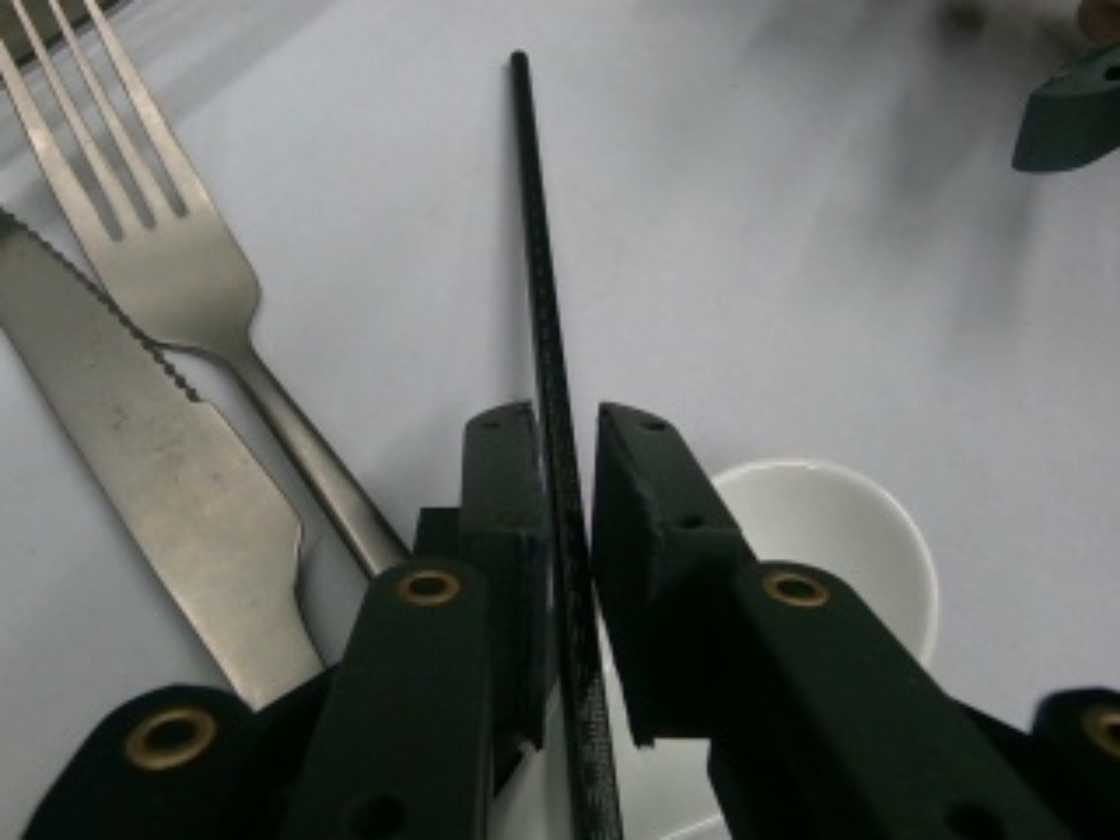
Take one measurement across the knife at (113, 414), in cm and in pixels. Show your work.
Physical size ~ 1.8 cm
Endpoints: (71, 443), (173, 375)
Apparent size = sqrt((173 - 71)**2 + (443 - 375)**2) = 123 px
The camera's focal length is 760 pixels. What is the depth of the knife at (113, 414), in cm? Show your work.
Distance = focal length * physical size / apparent size = 760 * 1.8 / 123 = 11.1 cm
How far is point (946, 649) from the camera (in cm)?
13.2
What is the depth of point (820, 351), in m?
0.158
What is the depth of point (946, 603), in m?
0.136
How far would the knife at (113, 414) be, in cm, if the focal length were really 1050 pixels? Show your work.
Distance = focal length * physical size / apparent size = 1050 * 1.8 / 123 = 15.4 cm
